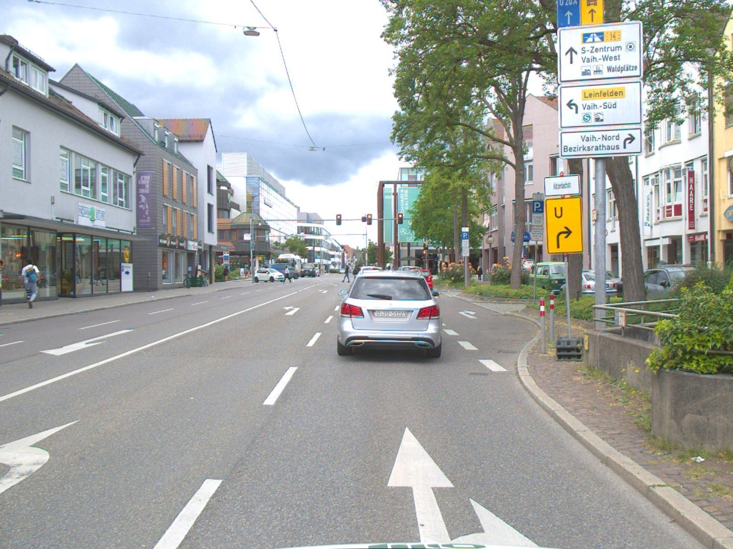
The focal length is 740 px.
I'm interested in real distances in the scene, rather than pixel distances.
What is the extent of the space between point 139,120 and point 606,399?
47.8 meters

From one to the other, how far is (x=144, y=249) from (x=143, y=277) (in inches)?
67.8

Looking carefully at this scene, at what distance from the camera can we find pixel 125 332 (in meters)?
17.3

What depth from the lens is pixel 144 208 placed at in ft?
143

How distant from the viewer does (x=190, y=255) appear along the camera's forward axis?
58510mm

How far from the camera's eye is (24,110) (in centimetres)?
2970

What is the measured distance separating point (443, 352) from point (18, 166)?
23.1 m

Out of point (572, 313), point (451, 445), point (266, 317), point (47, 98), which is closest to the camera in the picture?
point (451, 445)

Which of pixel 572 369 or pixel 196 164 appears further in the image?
pixel 196 164

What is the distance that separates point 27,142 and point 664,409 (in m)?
29.3

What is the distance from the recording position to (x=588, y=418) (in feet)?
24.4

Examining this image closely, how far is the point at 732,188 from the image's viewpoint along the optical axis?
36.5 meters

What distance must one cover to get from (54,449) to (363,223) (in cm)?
6768

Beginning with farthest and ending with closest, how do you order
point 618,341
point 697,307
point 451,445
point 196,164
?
1. point 196,164
2. point 618,341
3. point 451,445
4. point 697,307

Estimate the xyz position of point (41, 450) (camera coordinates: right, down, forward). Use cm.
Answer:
(-268, 139, 620)

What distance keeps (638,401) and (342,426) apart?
3.23 metres

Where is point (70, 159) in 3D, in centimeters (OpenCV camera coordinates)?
(-1368, -507, 3463)

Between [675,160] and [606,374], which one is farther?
[675,160]

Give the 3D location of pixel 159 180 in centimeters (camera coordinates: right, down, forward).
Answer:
(-1347, -582, 4858)

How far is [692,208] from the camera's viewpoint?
39665 millimetres

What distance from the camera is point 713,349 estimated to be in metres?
6.25

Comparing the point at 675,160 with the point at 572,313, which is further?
the point at 675,160

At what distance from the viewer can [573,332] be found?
661 inches
